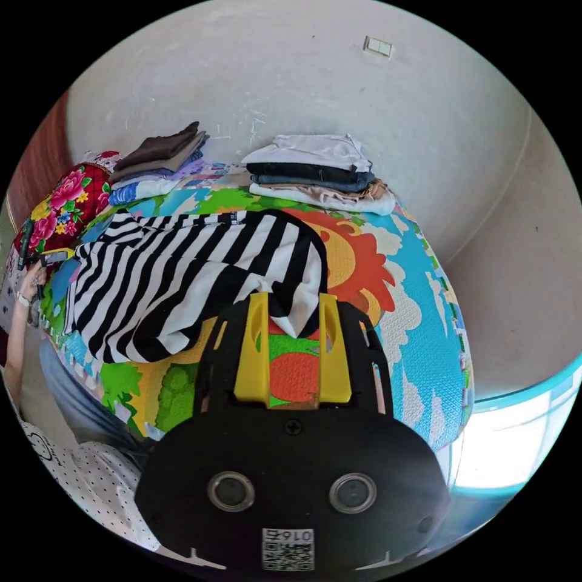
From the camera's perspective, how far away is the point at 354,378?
6.5cm

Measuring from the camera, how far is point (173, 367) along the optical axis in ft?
0.854

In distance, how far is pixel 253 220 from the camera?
0.503 metres

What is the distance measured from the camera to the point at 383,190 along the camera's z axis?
52.3 cm

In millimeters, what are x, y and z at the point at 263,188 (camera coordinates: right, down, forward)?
(-119, -428, 597)

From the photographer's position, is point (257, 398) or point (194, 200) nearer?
point (257, 398)

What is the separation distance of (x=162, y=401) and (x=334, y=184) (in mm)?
769

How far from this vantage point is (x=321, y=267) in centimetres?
39.6

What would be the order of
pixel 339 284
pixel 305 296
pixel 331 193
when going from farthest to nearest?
pixel 331 193
pixel 339 284
pixel 305 296

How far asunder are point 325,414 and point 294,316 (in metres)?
0.270

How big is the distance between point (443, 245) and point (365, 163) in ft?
4.287

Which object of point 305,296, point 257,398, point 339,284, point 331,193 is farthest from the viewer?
point 331,193

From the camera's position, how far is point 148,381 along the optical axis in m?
0.235

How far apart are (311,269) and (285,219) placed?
23.4cm

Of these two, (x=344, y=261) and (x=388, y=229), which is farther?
(x=388, y=229)

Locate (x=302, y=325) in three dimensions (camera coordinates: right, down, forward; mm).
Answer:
(16, 52, 312)

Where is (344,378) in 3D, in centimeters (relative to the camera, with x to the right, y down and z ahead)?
(2.1, 3.4, 6.5)

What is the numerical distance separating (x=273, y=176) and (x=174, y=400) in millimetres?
732

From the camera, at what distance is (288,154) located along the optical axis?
1.694ft

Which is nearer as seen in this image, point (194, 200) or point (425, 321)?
point (425, 321)

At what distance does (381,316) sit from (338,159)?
556 millimetres

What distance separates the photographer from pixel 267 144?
0.747m

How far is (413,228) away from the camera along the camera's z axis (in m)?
0.587
